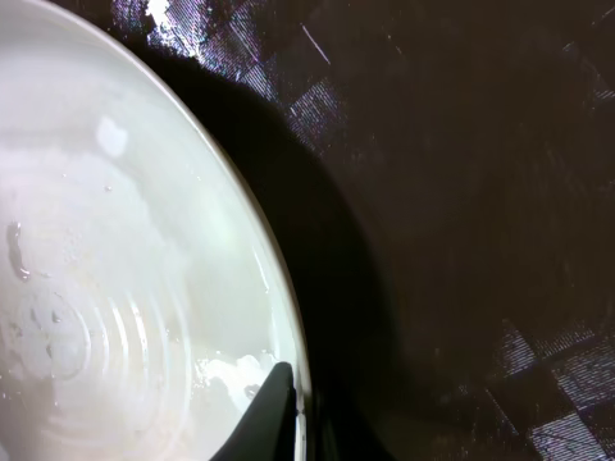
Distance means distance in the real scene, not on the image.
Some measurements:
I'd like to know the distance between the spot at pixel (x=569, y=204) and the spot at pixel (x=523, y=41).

3.2 cm

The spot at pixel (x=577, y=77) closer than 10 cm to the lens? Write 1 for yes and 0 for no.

1

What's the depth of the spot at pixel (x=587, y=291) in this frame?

8.1 cm

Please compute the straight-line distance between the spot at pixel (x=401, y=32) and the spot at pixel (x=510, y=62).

2.2 cm

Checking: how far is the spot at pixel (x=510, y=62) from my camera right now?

7.9 cm

